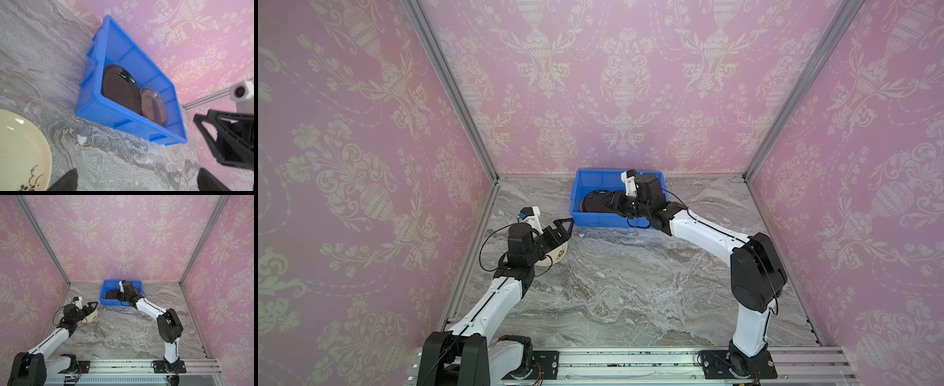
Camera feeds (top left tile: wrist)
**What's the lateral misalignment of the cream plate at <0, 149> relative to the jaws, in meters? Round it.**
Measured left/right from the fingertips, the cream plate at <0, 149> sits 0.18 meters left.

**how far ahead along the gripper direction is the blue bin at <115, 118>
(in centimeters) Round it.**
To be level with the blue bin at <115, 118>, the gripper must still advance 16 centimeters.

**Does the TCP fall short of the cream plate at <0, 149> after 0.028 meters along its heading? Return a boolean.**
true

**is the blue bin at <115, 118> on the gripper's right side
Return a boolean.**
false

